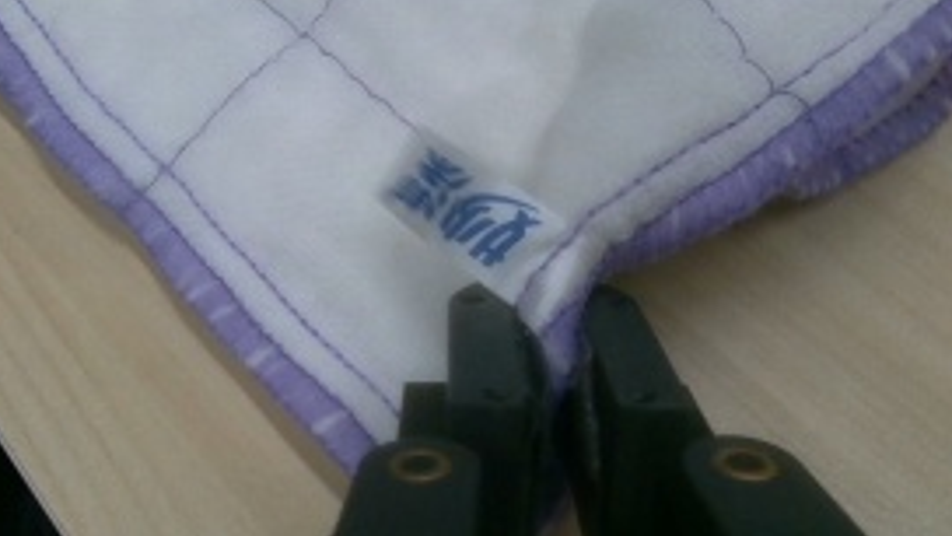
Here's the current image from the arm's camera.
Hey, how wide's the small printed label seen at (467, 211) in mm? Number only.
10
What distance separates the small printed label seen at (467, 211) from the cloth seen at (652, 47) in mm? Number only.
32
